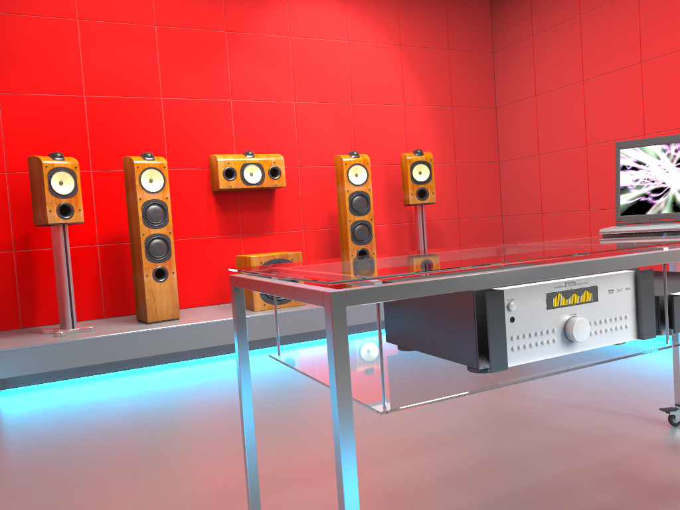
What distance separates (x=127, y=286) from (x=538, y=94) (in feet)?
11.9

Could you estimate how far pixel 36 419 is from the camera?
8.64ft

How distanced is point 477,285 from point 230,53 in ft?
12.6

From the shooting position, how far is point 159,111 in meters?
4.14

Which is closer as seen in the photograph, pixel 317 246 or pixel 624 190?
pixel 624 190

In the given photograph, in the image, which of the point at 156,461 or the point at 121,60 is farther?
the point at 121,60

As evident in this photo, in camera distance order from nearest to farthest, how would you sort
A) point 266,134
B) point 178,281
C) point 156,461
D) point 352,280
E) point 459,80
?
1. point 352,280
2. point 156,461
3. point 178,281
4. point 266,134
5. point 459,80

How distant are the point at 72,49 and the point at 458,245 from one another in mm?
3394

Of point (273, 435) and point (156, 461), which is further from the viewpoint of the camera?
point (273, 435)

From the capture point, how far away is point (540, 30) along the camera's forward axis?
488 centimetres

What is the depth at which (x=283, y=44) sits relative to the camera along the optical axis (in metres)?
4.53

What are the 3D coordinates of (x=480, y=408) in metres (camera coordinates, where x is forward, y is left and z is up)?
(2.36, -0.56, -0.62)

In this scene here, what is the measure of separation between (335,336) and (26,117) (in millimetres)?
3680

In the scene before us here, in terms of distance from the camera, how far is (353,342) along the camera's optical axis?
57.1 inches

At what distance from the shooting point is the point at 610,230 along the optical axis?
161cm

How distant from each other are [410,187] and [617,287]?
3.31m

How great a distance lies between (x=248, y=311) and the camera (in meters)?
3.88

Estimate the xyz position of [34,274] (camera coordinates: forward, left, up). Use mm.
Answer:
(3812, 1979, -127)

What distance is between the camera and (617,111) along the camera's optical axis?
429cm

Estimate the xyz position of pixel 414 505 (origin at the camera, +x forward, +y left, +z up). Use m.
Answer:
(1.60, -0.20, -0.68)

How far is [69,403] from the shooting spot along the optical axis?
9.38 feet

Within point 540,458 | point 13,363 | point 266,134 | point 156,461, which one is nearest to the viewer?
point 540,458

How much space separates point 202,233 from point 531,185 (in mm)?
2825
